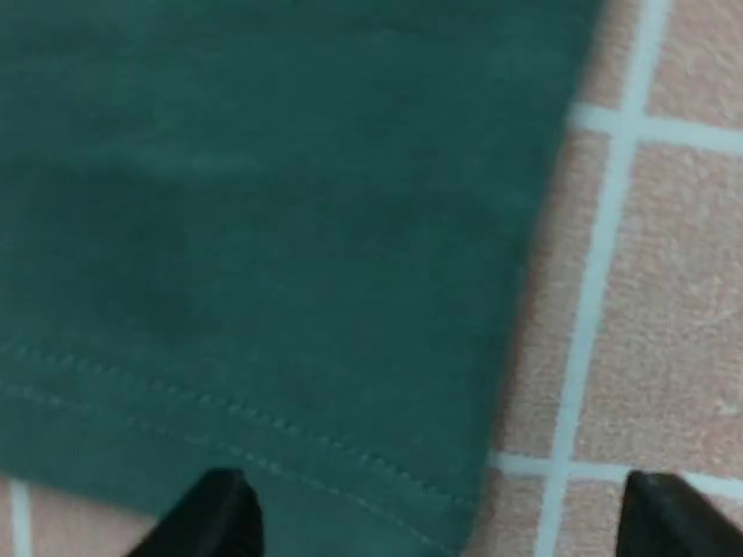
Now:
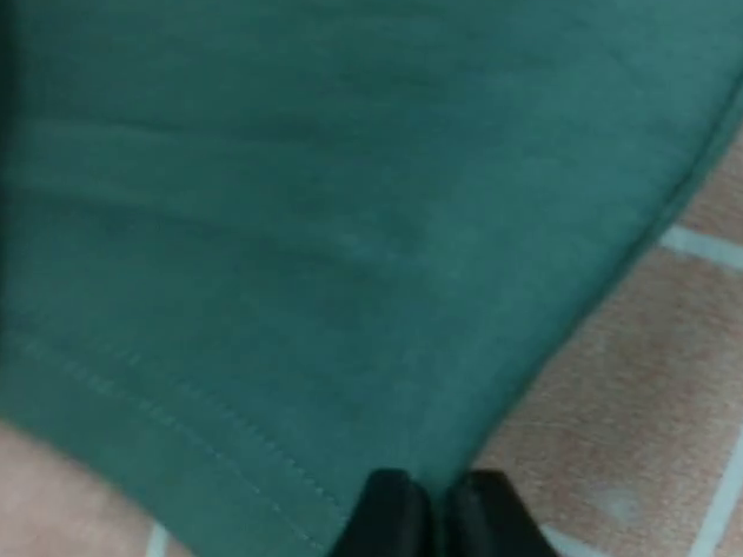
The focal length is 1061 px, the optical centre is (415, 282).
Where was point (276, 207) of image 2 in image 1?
[56, 147]
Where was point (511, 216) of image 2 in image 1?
[307, 110]
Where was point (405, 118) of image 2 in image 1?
[170, 22]
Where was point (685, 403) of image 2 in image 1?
[528, 276]
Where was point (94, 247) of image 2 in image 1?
out of view
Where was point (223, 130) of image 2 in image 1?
out of view
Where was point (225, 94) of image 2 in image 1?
out of view
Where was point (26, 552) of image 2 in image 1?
out of view
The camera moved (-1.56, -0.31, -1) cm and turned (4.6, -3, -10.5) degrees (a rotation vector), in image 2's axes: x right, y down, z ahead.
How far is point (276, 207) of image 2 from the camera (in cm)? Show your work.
Same point in image 1: (56, 147)
Lens distortion: small
With the camera's turn undone = (56, 147) rotated by (-4.6, 3, 10.5) degrees = (142, 177)
Disparity in x = 142 − 276 = -134 px
Pixels from centre = 142 − 415 = -273 px
Depth = (focal length × move right − pixels from centre × move ahead) / disparity = (1061 × (-1.56) − (-273) × (-1)) / (-134) = (-1655.16 − 273) / (-134) = -1928.16 / (-134) = 14.4 cm
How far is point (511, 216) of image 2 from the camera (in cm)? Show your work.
Same point in image 1: (307, 110)
Lens distortion: small
With the camera's turn undone = (307, 110) rotated by (-4.6, 3, 10.5) degrees = (388, 185)
Disparity in x = 388 − 511 = -123 px
Pixels from centre = 388 − 415 = -27 px
Depth = (focal length × move right − pixels from centre × move ahead) / disparity = (1061 × (-1.56) − (-27) × (-1)) / (-123) = (-1655.16 − 27) / (-123) = -1682.16 / (-123) = 13.7 cm
